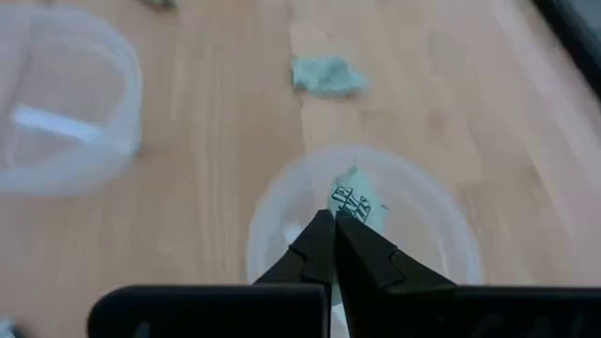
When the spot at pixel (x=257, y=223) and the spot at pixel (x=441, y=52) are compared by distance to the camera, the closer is the spot at pixel (x=257, y=223).
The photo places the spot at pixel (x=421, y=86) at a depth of 26.1 centimetres.
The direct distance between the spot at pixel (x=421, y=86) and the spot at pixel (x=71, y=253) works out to 27.2 centimetres.
